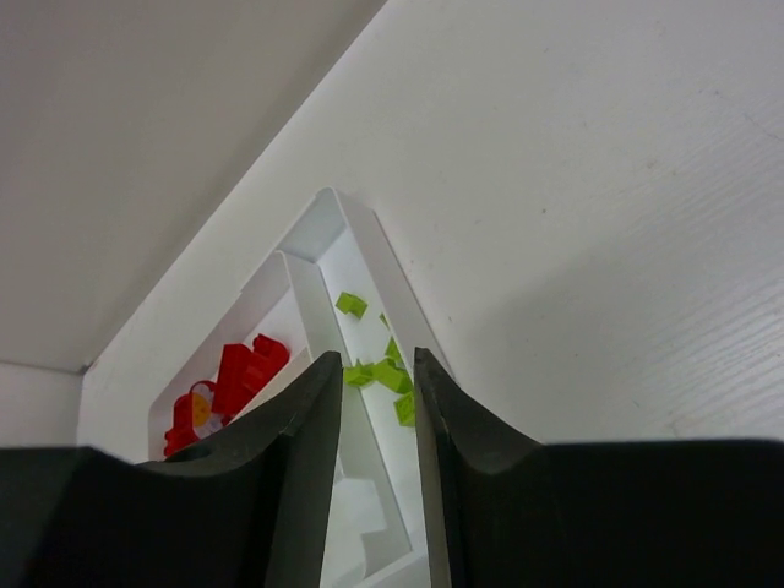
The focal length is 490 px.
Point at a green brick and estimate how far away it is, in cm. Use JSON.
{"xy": [404, 404], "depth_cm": 29.6}
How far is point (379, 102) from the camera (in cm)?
43.4
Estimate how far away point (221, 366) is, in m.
0.447
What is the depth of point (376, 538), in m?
0.270
